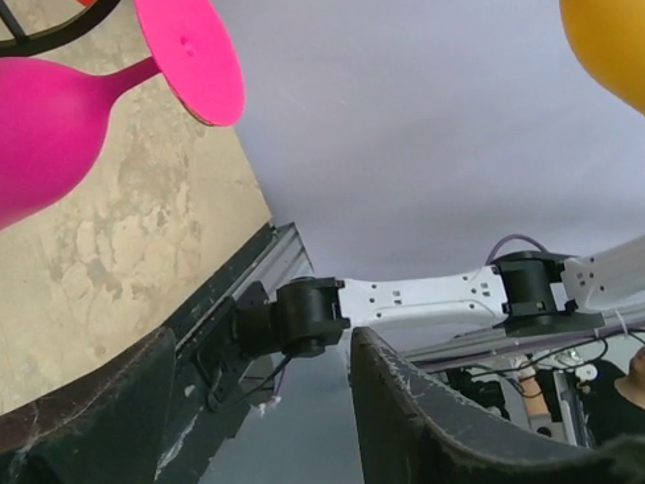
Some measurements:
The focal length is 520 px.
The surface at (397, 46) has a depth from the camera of seventy-five centimetres.
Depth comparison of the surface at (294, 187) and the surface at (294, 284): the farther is the surface at (294, 187).
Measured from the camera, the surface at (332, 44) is seventy-seven centimetres away.
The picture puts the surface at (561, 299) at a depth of sixty-two centimetres.
